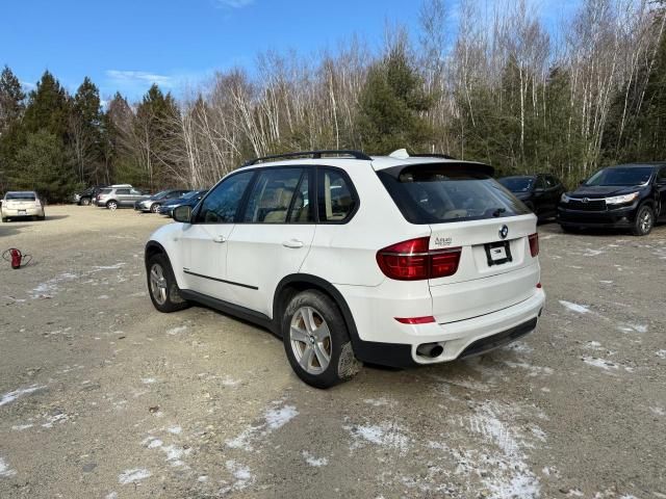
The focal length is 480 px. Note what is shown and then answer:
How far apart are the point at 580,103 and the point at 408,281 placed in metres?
24.7

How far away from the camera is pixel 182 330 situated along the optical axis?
17.3 feet

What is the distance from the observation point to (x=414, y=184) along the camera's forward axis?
3.36 metres

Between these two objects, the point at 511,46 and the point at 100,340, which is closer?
the point at 100,340

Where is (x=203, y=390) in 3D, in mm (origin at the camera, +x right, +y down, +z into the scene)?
(-1019, 1109, 3770)

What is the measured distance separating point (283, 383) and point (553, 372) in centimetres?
221

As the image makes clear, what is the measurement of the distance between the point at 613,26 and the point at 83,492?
2886 centimetres

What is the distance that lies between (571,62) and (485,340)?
1044 inches

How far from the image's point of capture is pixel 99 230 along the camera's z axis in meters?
18.3

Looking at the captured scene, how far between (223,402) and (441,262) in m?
1.90

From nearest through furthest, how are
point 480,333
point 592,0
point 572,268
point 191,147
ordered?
point 480,333
point 572,268
point 592,0
point 191,147

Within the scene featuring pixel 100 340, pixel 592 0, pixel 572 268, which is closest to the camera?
pixel 100 340

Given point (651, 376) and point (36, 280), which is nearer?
point (651, 376)

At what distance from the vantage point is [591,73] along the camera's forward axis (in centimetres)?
2369

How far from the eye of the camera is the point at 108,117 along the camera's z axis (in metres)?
63.8

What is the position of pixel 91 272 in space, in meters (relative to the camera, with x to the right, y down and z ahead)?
(-4.55, 0.44, 9.01)

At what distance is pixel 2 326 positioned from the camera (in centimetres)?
568

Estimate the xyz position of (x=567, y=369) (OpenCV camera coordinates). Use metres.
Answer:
(1.96, 1.00, 3.99)

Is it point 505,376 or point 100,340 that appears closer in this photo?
point 505,376

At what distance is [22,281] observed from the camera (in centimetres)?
836

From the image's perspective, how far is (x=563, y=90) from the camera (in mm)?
21688

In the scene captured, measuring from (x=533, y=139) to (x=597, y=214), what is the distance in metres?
11.9

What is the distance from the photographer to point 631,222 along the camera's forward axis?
11.1m
